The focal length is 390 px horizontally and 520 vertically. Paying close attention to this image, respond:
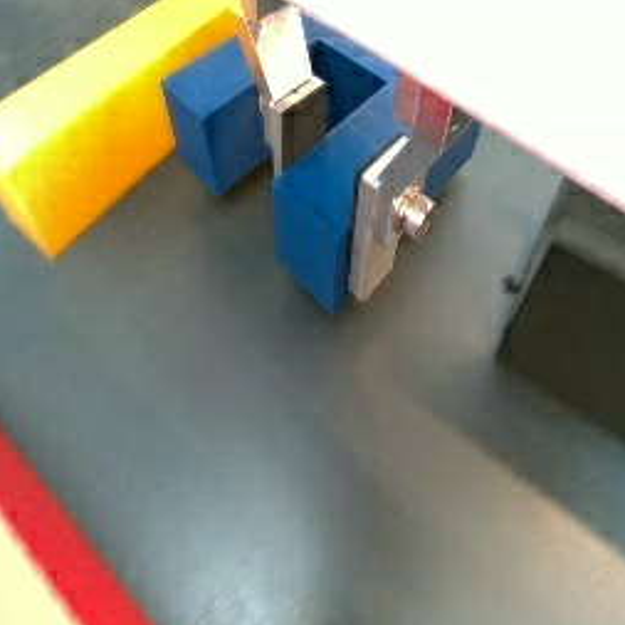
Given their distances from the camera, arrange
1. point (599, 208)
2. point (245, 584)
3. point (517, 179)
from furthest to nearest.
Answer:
point (517, 179)
point (599, 208)
point (245, 584)

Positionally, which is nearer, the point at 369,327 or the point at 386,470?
the point at 386,470

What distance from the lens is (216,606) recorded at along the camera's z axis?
0.362 ft

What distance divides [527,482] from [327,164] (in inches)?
4.28

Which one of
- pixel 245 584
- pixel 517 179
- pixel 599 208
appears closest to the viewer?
pixel 245 584

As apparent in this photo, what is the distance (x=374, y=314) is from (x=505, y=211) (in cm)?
8.1

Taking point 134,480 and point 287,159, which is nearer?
point 134,480

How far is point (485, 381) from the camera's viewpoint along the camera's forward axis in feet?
0.47

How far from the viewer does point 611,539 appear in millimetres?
118

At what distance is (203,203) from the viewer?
189 mm

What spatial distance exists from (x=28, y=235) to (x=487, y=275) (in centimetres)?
21.1

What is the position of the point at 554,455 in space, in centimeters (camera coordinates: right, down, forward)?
(8.2, 3.6, 13.0)

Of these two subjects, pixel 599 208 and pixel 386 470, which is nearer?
pixel 386 470

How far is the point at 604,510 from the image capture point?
122 millimetres

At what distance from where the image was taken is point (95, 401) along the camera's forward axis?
140 millimetres

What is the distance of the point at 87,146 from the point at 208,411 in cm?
10.7

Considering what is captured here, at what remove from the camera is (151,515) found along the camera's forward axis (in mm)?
122

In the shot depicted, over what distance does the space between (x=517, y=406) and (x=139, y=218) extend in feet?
0.57

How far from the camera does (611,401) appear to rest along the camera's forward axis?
125mm

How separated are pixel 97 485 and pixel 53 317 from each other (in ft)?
0.21

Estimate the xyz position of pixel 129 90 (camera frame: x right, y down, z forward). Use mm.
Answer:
(-84, -77, 176)

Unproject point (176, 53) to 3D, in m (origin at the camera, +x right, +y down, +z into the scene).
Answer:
(-0.068, -0.097, 0.191)

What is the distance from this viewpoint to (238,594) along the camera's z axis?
112 millimetres
